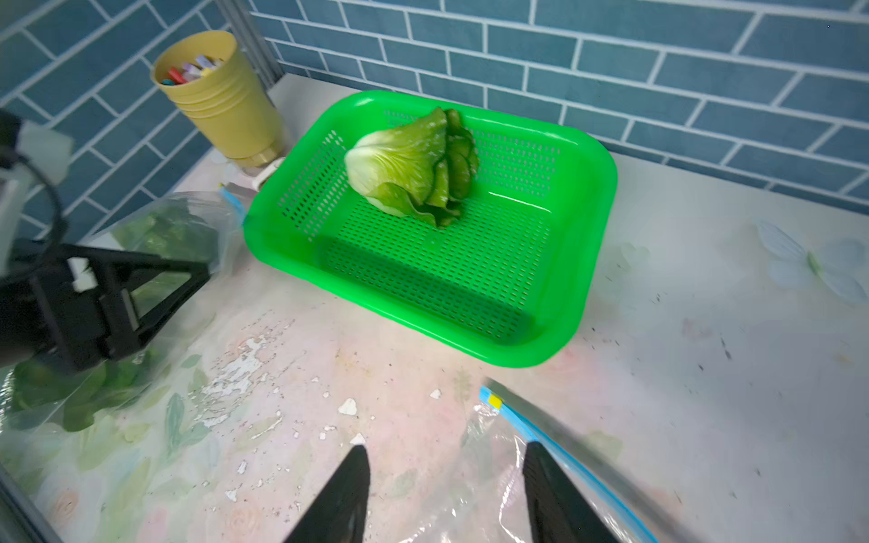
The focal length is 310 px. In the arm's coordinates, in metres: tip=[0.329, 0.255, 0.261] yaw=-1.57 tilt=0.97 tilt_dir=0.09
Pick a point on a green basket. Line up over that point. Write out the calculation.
Green basket: pixel (487, 281)
Where the gripper would land: (471, 459)
Error right in the picture ≈ 0.028 m
Error up in the picture ≈ 0.185 m
Picture right, in the arm's axes = (cos(yaw), sin(yaw)) = (cos(-1.57), sin(-1.57)) = (0.001, -1.000)
Picture up, in the arm's axes = (-sin(yaw), cos(yaw)) = (1.000, 0.001)
Move = error right × picture right + error up × picture up = 0.028 × (0.001, -1.000) + 0.185 × (1.000, 0.001) = (0.185, -0.028) m
Target = tip + move = (0.329, 0.255) + (0.185, -0.028) = (0.514, 0.227) m
Length of the move = √(0.185² + (-0.028)²) = 0.187 m
Lined up before moving (within 0.02 m)? 0.187 ≥ 0.02, so no
